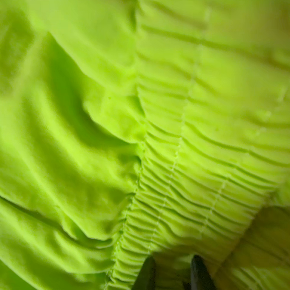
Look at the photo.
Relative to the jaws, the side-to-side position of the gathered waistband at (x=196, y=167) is 0.011 m right.
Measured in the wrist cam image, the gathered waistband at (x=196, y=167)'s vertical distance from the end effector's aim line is 0.050 m up.
